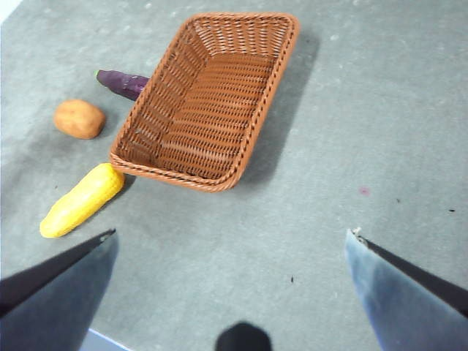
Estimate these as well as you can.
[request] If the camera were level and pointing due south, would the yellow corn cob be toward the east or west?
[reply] east
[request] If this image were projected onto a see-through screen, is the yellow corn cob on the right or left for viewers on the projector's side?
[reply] left
